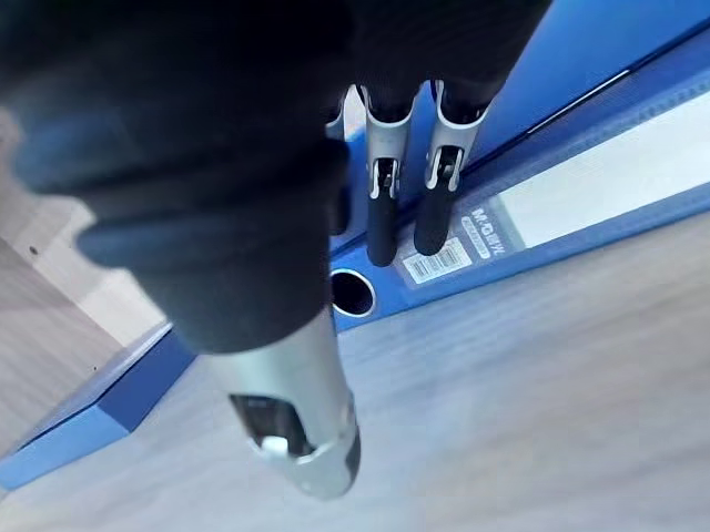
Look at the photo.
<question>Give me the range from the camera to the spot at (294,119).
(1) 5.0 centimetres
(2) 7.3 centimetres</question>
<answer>(1) 5.0 centimetres</answer>
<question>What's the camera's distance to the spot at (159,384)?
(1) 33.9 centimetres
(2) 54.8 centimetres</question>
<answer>(1) 33.9 centimetres</answer>
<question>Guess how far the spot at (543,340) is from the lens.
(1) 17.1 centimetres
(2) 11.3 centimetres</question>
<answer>(2) 11.3 centimetres</answer>
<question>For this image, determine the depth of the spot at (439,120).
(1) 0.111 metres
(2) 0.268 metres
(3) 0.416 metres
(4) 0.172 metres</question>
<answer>(1) 0.111 metres</answer>
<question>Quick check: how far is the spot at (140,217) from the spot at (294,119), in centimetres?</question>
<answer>2.6 centimetres</answer>
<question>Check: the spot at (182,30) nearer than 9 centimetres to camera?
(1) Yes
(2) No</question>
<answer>(1) Yes</answer>
